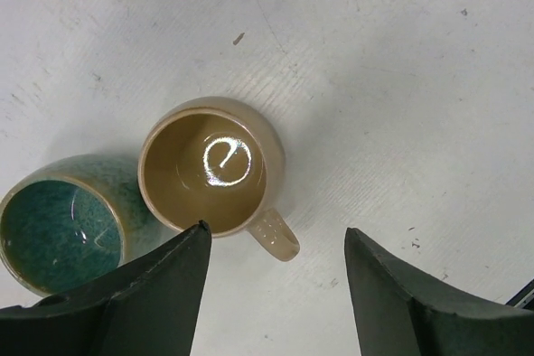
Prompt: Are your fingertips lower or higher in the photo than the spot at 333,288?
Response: higher

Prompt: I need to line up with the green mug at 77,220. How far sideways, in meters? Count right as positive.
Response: -0.183

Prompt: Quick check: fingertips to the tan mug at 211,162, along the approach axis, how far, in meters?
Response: 0.133

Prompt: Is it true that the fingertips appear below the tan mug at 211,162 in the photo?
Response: yes

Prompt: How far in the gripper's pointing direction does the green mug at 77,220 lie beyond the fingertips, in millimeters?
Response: 95

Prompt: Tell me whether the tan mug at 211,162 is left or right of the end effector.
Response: left

